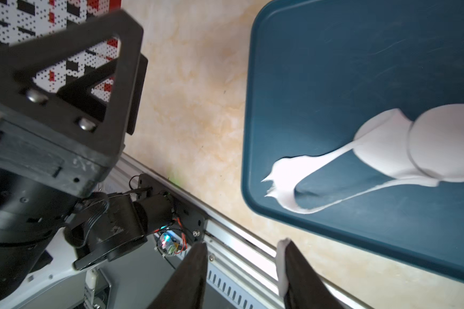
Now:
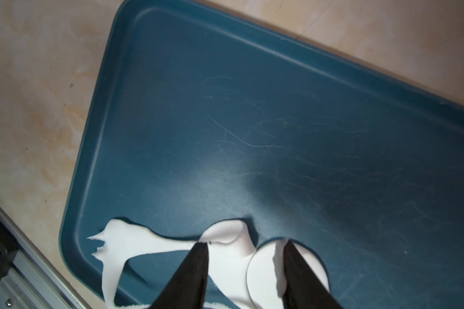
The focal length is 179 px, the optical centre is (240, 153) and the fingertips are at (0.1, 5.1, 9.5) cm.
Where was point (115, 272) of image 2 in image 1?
[289, 198]
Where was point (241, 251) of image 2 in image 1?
[398, 127]
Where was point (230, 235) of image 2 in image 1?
[382, 122]
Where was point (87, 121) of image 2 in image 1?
[246, 105]
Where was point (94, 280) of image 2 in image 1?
[273, 213]
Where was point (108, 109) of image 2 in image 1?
[254, 91]
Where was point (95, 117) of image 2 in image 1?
[249, 99]
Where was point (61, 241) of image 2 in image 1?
[243, 193]
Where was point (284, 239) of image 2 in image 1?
[439, 105]
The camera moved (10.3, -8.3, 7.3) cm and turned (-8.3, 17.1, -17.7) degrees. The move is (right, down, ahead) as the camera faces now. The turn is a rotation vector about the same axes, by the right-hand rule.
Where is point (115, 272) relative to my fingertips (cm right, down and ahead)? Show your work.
Match in image 1: (289, 198)
Lens distortion: small
Without the rotation = (289, 198) rotated by (8.3, -17.1, 17.7) degrees = (223, 175)
Parallax in x = 223 - 115 = 108 px
Pixels from centre = 223 - 240 = -17 px
Depth = (focal length * move right - pixels from centre * move ahead) / parallax = (179 * 10.3 - (-17) * 7.3) / 108 = (1843.7 - (-124.1)) / 108 = 1967.8 / 108 = 18.2 cm
Right of the camera ~ -12.8 cm
Down from the camera ~ 11.3 cm
Offset = (right, down, depth) - fingertips = (-12.8, 11.3, 18.2) - (0.1, 5.1, 9.5) = (-12.9, 6.2, 8.7) cm
Between the fingers? no
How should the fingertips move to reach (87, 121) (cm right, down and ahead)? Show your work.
Match in image 1: (246, 105)
Lens distortion: small
Without the rotation = (246, 105) rotated by (8.3, -17.1, 17.7) degrees = (211, 71)
Parallax in x = 211 - 87 = 124 px
Pixels from centre = 211 - 240 = -29 px
Depth = (focal length * move right - pixels from centre * move ahead) / parallax = (179 * 10.3 - (-29) * 7.3) / 124 = (1843.7 - (-211.7)) / 124 = 2055.4 / 124 = 16.6 cm
Right of the camera ~ -14.3 cm
Down from the camera ~ -2.7 cm
Offset = (right, down, depth) - fingertips = (-14.3, -2.7, 16.6) - (0.1, 5.1, 9.5) = (-14.4, -7.8, 7.1) cm
Between the fingers? no
